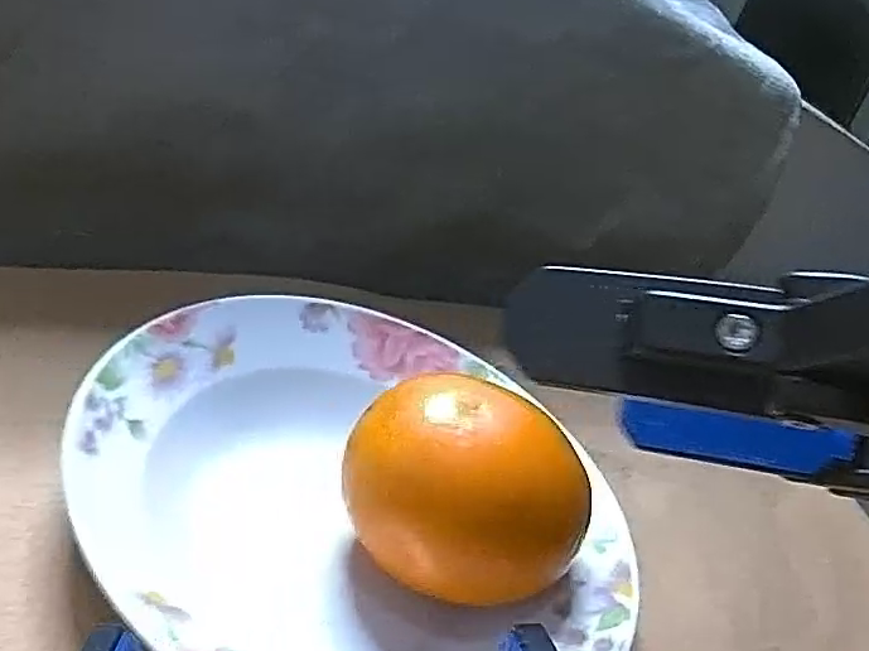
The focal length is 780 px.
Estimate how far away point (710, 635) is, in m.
0.264
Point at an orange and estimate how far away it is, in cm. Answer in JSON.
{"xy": [471, 498], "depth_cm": 19.3}
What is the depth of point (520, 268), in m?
0.393
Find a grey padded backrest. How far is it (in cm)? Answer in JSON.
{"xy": [218, 49], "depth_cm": 26.4}
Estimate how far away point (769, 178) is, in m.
0.383
